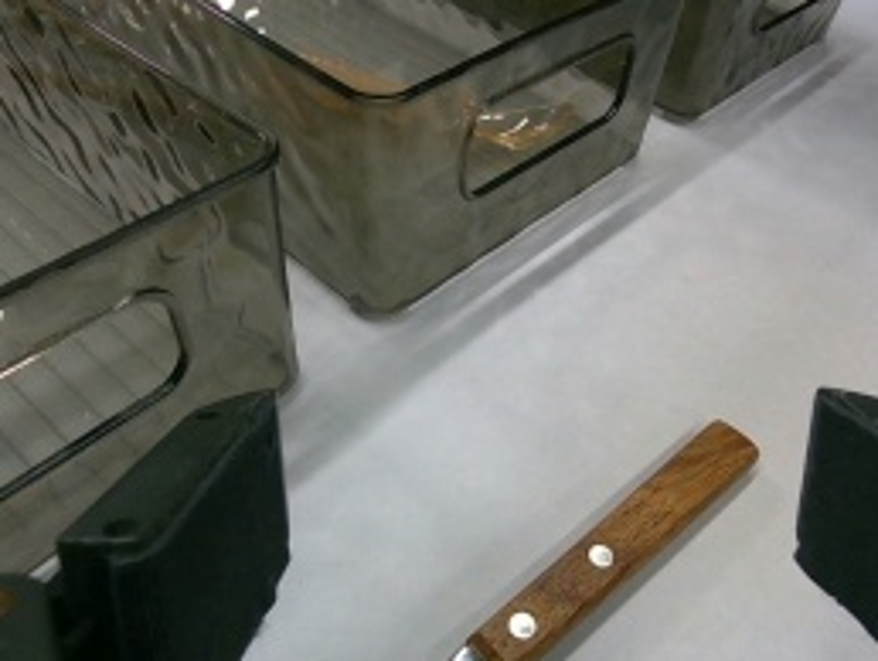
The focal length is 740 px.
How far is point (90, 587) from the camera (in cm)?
6.5
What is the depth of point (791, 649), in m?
0.177
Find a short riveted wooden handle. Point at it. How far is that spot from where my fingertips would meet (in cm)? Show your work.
Where the fingertips would meet: pixel (549, 431), depth ≈ 11.4 cm
Short riveted wooden handle: pixel (648, 519), depth ≈ 18.4 cm
Ahead = object depth - fingertip depth = 18.4 - 11.4 = 7.0 cm
Right of the fingertips ≈ 3.1 cm
Down from the fingertips ≈ 2.7 cm
Distance = sqrt(ahead^2 + right^2 + down^2) = sqrt(7.0^2 + 3.1^2 + 2.7^2) = 8.1 cm
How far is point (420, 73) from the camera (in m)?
0.326
